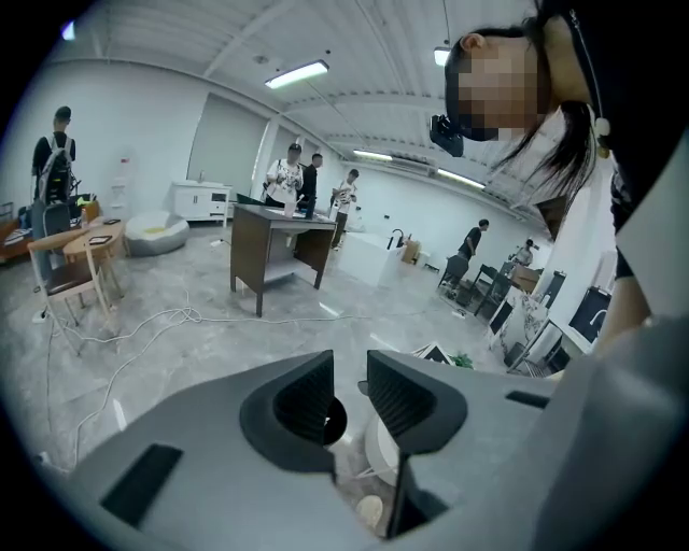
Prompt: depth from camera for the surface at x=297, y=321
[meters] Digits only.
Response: 1.213

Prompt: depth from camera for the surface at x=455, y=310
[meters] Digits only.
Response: 2.289

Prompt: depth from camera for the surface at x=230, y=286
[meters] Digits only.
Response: 1.247

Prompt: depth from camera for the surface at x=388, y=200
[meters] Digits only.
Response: 4.788

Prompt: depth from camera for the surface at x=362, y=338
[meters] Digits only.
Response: 1.249

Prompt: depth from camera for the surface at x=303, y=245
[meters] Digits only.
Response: 1.713

